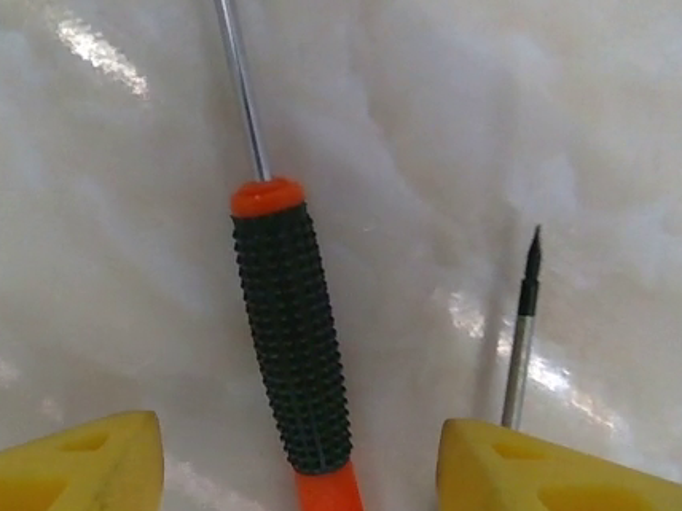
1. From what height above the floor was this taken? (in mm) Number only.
102
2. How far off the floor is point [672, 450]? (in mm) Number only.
0
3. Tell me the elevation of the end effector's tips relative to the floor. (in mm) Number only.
16
